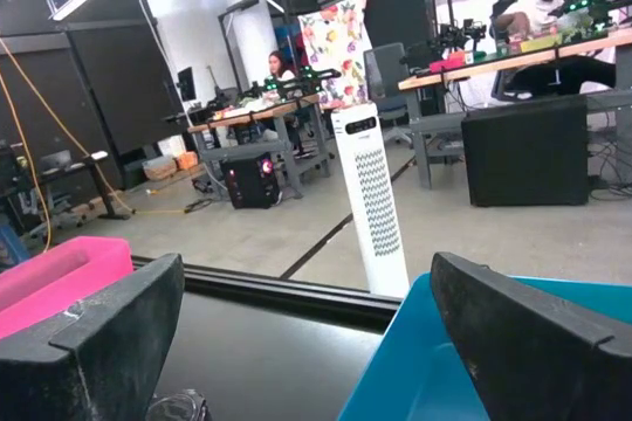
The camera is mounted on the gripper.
> From the wrist camera view, how far is the blue plastic bin at (x=416, y=387) from the fingertips, in mm? A rough figure will do. Spell it out.
Two hundred twenty-six millimetres.
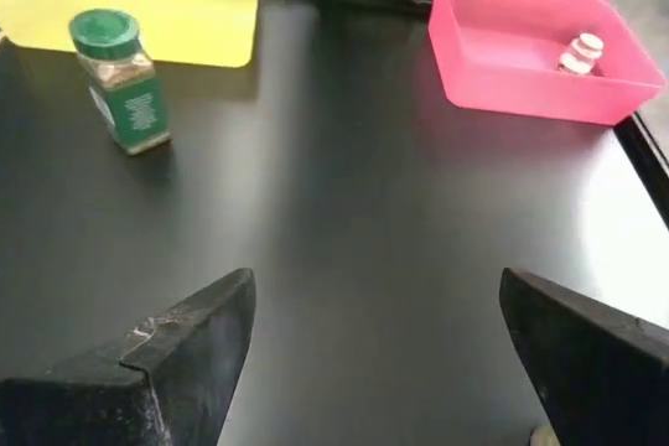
> From the wrist camera view, how far is the green-lidded jar at (x=117, y=61) from the fingertips, in mm? A rough figure will do. Spell it out.
Two hundred eighty-five millimetres.
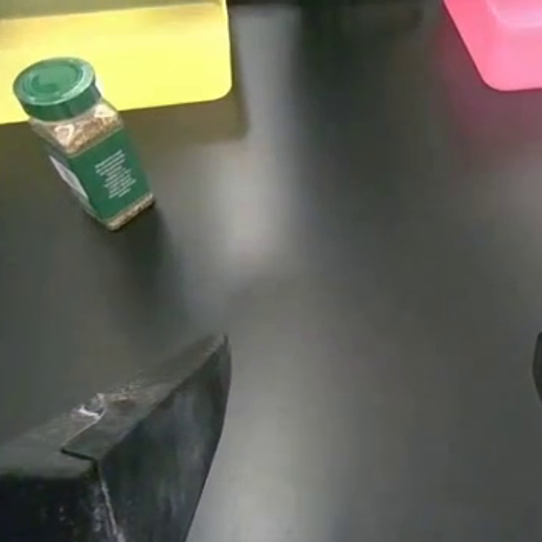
> From the wrist camera view, how far is the green-lidded jar at (x=76, y=120) from the fingertips, in mm? A rough figure will do. Spell it out.
Two hundred seventy-one millimetres.
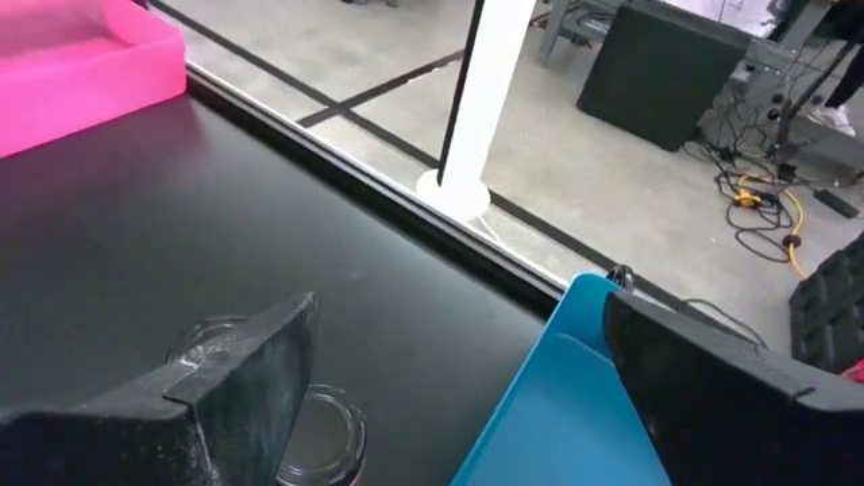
> From the wrist camera view, how far is the blue tray at (x=562, y=438) from the fingertips, in mm? A rough figure will do. Spell it out.
Two hundred thirty-seven millimetres.
